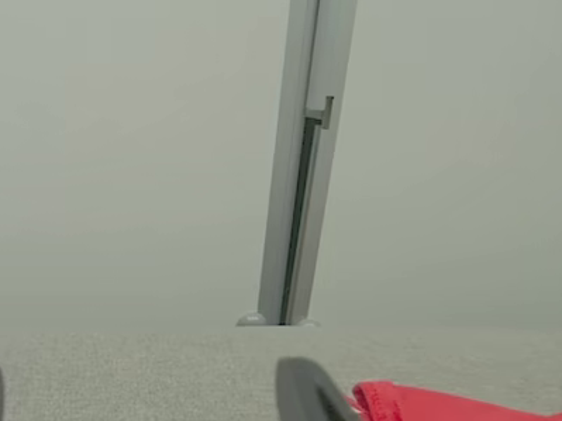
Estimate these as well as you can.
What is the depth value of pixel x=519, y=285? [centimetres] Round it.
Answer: 89 cm.
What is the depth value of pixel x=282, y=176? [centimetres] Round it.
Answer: 82 cm.
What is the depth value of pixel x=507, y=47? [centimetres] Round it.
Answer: 81 cm.
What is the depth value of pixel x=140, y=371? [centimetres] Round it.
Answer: 42 cm.
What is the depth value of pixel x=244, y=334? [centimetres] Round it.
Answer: 49 cm.
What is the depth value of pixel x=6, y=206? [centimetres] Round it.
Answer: 75 cm.
